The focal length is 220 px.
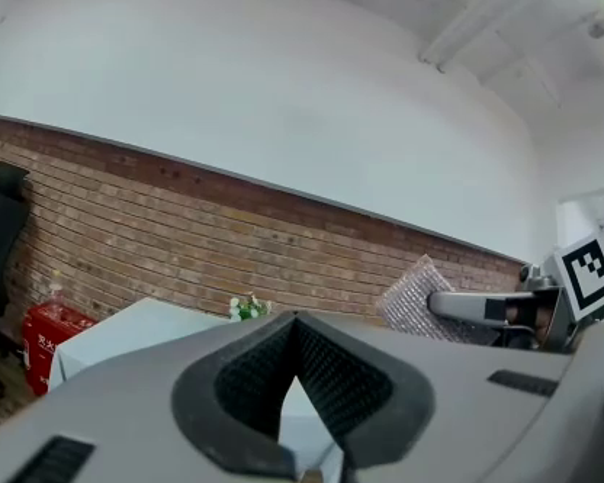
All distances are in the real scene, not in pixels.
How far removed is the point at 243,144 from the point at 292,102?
13.64 inches

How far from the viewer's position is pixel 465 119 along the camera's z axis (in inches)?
51.95

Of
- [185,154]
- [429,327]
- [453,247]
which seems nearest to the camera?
[429,327]

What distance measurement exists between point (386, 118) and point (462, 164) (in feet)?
2.217

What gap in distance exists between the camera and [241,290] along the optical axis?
1.037 meters

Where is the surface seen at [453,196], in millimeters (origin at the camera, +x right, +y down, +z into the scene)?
(981, -262, 1241)

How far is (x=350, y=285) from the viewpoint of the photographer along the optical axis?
3.893 feet

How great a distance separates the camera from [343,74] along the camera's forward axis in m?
1.033

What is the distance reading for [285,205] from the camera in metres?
1.096

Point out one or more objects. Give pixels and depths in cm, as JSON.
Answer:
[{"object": "table", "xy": [137, 332], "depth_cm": 59.6}, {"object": "scrubber", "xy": [420, 292], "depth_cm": 23.0}]

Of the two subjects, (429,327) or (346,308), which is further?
(346,308)

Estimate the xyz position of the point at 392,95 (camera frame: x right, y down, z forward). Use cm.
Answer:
(58.3, -89.5, 112.6)

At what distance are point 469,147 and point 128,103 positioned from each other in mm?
2179

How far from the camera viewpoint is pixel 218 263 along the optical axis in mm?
1009

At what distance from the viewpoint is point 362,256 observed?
1.208 meters

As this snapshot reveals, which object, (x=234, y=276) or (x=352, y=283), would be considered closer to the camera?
(x=234, y=276)

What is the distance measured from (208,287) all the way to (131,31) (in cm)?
154.7

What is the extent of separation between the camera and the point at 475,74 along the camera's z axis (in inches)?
56.40
